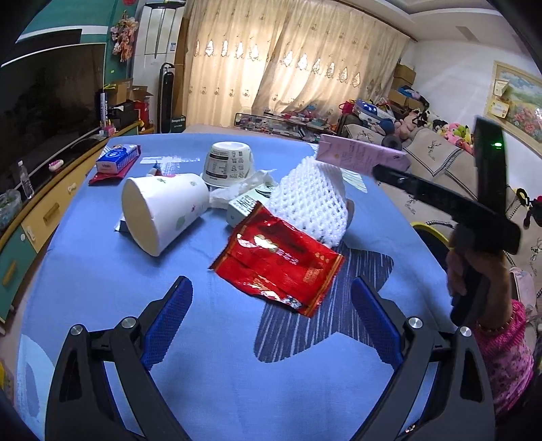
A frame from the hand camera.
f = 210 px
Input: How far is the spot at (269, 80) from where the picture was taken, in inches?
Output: 89.7
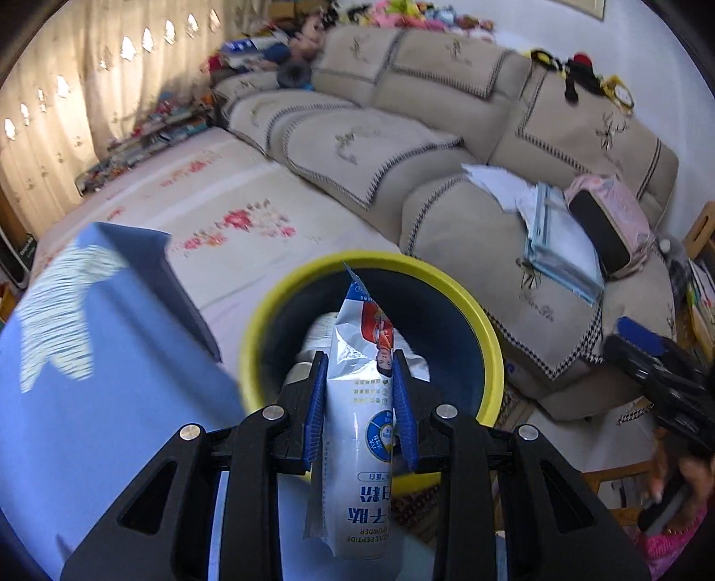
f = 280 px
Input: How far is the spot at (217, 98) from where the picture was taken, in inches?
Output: 58.0
